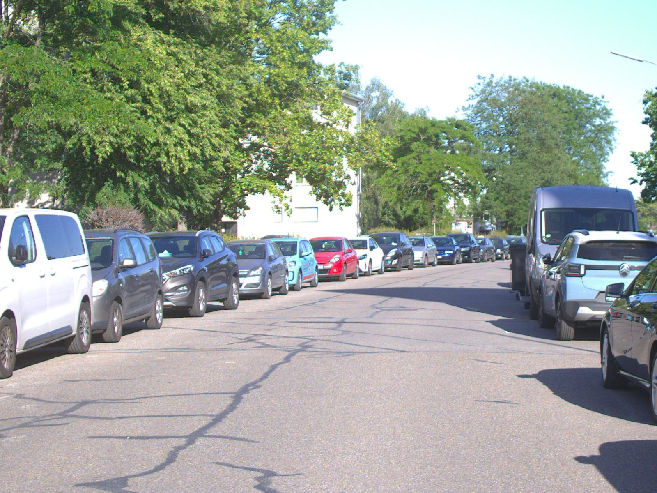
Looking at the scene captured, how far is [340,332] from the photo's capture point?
2097 cm

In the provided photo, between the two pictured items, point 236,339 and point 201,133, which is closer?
point 236,339

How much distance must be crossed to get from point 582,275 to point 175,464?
11.7 metres

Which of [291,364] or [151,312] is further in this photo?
[151,312]

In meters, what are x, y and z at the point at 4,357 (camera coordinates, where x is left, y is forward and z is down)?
(3.41, 14.88, 1.16)

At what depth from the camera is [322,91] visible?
68742mm

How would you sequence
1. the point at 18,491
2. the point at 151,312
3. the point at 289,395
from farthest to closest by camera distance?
the point at 151,312, the point at 289,395, the point at 18,491

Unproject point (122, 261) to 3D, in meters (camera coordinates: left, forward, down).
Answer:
(3.03, 20.80, 0.22)

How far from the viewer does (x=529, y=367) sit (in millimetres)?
15969

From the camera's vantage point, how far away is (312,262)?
39426 mm

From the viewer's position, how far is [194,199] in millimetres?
57403

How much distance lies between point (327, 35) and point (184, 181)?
11.2m

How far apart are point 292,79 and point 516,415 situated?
5307 centimetres

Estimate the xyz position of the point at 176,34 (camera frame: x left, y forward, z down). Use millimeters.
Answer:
(5923, 54983, -8218)

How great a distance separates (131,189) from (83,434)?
4431 cm

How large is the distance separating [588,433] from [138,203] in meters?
44.2

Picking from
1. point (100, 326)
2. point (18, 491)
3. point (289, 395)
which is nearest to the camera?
point (18, 491)

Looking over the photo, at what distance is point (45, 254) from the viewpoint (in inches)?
654

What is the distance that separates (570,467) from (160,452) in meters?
2.80

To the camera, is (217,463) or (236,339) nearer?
(217,463)

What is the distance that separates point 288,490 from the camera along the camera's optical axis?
8.27 m

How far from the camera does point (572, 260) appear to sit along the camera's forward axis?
68.2 ft

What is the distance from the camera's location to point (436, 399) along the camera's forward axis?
12.8 metres
